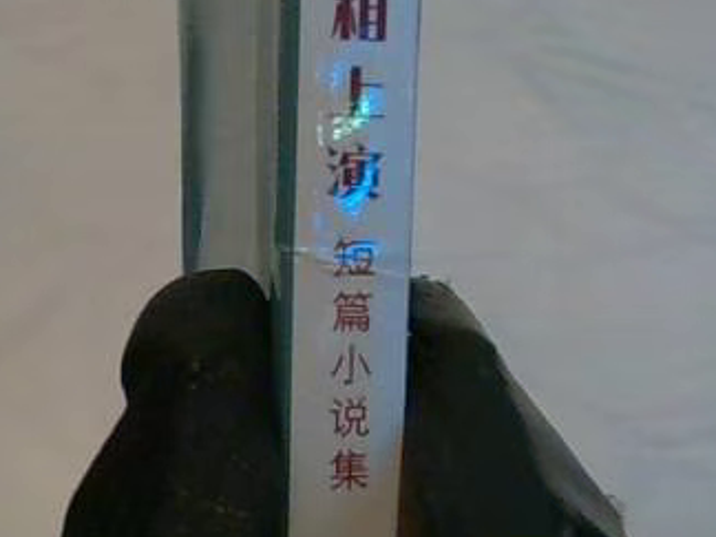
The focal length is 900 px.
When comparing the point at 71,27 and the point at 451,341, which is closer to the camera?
the point at 451,341

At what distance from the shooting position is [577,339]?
0.381 meters

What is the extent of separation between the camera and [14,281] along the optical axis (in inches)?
15.14

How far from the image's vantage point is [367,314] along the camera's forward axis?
0.068 m

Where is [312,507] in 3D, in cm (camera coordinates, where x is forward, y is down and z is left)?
(6.8, 1.8, 0.3)

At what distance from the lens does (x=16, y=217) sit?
1.357 feet

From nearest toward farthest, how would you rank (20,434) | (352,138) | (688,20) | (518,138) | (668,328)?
(352,138), (20,434), (668,328), (518,138), (688,20)

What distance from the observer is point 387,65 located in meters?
0.070

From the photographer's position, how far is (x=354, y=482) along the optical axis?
0.068 metres

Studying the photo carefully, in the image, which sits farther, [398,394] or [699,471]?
[699,471]

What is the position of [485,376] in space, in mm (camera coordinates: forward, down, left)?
(74, 9, -10)

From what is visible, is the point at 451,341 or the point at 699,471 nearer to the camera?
the point at 451,341

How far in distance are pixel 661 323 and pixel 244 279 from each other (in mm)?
333

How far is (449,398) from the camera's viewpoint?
7.1 cm

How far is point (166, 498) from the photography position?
0.061m

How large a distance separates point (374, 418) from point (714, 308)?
35.9 cm

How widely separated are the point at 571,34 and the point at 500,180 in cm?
14.3

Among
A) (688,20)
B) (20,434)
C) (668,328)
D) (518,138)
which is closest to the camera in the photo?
(20,434)

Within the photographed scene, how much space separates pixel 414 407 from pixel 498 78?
45.7cm

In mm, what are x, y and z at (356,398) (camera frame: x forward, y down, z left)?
(68, 10, 0)

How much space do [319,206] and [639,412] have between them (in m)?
0.318

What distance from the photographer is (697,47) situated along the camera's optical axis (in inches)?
20.98
